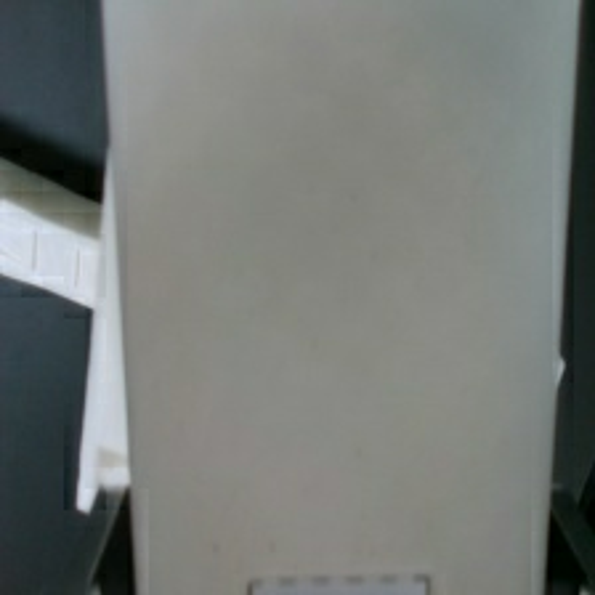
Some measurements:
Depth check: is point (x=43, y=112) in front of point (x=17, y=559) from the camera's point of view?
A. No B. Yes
B. Yes

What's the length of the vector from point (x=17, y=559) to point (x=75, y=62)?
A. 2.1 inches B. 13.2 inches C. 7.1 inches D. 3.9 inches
C. 7.1 inches

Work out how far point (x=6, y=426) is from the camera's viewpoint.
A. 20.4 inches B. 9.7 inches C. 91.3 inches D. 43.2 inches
B. 9.7 inches

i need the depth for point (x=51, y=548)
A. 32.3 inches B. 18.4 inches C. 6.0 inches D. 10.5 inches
D. 10.5 inches

